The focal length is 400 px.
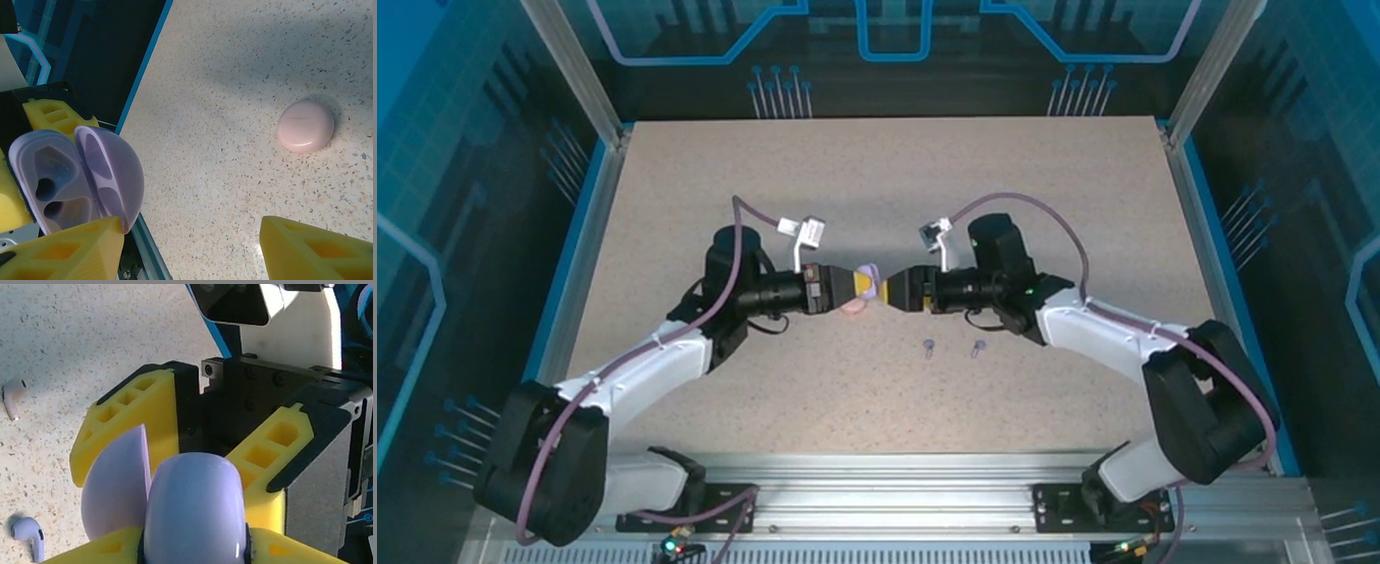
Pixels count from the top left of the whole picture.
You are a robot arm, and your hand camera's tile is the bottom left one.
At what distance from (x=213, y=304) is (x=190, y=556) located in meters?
0.126

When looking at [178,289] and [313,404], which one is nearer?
[313,404]

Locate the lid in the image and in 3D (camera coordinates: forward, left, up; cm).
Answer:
(114, 488), at (9.3, 1.7, -1.5)

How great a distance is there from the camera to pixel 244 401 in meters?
0.184

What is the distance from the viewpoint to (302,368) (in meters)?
0.180

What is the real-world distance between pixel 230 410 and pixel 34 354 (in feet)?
0.717

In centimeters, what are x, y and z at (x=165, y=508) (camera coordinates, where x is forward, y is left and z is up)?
(7.4, 0.4, -1.5)

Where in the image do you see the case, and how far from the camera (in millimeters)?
(193,507), 73 millimeters

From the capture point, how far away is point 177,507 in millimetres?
73

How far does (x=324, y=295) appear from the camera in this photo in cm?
15.4

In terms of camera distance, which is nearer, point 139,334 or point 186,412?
point 186,412

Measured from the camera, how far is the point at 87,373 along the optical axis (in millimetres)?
387

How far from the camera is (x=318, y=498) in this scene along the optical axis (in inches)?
4.79

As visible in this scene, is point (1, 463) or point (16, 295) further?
point (16, 295)

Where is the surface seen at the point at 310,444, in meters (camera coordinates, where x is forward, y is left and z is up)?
(0.120, -0.038, -0.006)

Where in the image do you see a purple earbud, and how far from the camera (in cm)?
[28,535], 26.7 cm

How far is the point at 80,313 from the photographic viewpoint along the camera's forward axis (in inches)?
16.14

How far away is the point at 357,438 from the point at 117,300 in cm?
40.1

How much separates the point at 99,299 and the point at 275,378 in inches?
13.28

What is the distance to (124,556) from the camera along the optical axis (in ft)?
0.248
